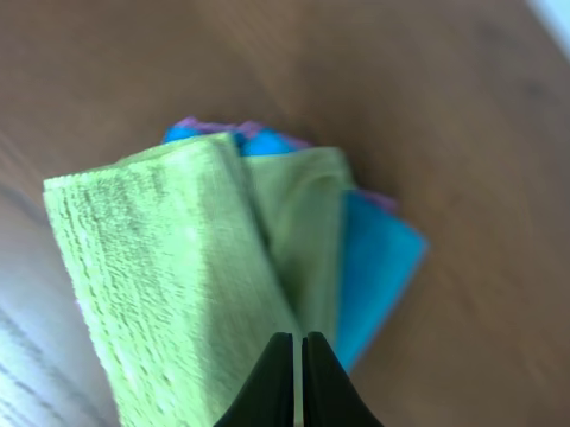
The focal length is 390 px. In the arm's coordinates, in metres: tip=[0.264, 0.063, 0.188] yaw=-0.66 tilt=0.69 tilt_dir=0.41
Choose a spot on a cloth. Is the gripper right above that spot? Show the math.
Cloth: at (206, 261)
Spot straight below the gripper: (217, 311)
Offset right in the picture ≈ -0.006 m
Offset up in the picture ≈ 0.023 m
Picture right, in the arm's axes = (cos(yaw), sin(yaw)) = (cos(-0.66), sin(-0.66)) = (0.790, -0.613)
Picture up, in the arm's axes = (-sin(yaw), cos(yaw)) = (0.613, 0.790)
Move = offset right · picture right + offset up · picture up = -0.006 · (0.790, -0.613) + 0.023 · (0.613, 0.790) = (0.009, 0.022) m
Target = tip + move = (0.264, 0.063) + (0.009, 0.022) = (0.273, 0.085) m
Length of the move = √(0.009² + 0.022²) = 0.024 m
Lined up (within 0.02 m)? 0.024 ≥ 0.02, so no
